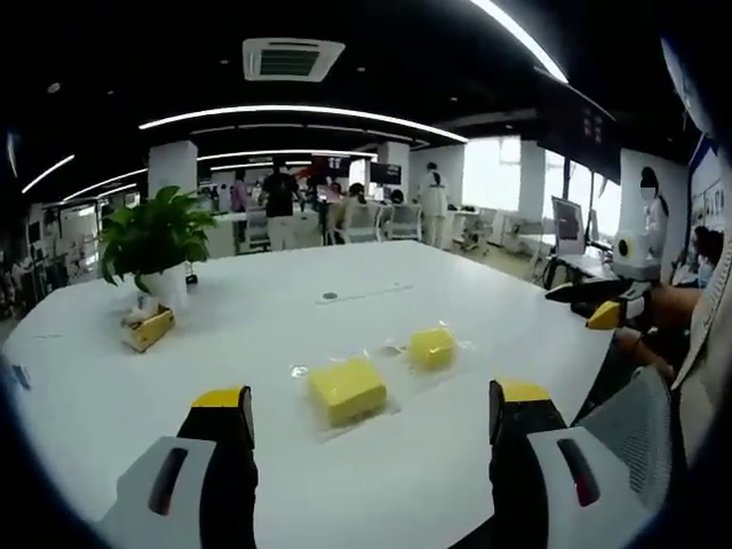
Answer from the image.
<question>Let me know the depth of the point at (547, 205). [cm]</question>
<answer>376.8 cm</answer>
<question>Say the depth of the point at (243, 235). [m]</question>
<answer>2.943 m</answer>
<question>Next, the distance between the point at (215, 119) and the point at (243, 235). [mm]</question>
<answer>2898 mm</answer>
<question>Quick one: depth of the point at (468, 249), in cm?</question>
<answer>453.9 cm</answer>
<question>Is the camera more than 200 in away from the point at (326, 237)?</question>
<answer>nope</answer>
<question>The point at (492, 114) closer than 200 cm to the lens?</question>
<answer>nope</answer>
